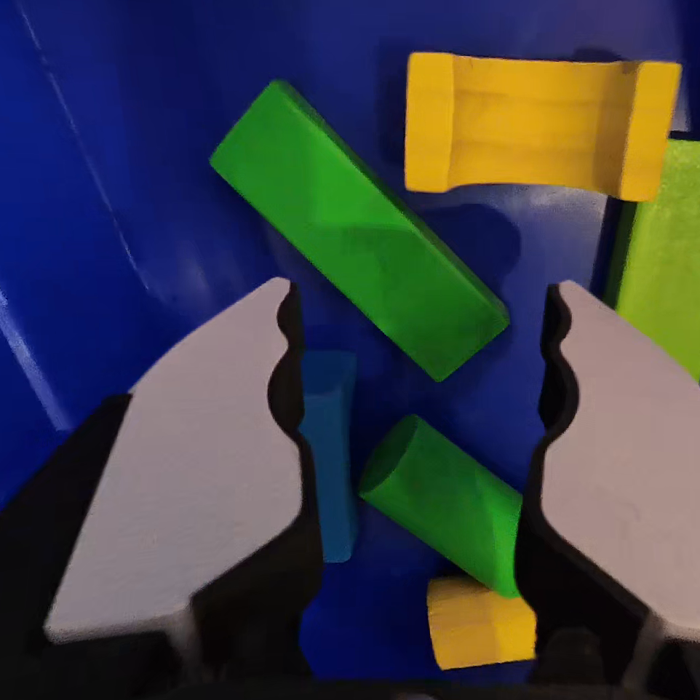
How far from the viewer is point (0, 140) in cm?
15.5

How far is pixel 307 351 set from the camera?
193mm

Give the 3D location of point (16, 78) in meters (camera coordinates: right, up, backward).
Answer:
(-0.085, 0.072, -0.162)

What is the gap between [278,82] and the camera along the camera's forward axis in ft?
0.491

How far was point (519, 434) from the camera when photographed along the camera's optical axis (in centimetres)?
19.7

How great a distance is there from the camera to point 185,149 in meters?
0.176

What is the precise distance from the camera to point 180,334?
20.1 centimetres

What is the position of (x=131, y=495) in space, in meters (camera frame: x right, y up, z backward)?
(-0.027, -0.018, -0.080)

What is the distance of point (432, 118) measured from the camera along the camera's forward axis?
0.131 meters

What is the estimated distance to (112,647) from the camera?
64mm

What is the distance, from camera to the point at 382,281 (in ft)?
0.538

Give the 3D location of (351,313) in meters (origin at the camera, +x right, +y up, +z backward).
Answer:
(0.002, 0.012, -0.188)

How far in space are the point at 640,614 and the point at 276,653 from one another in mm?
38
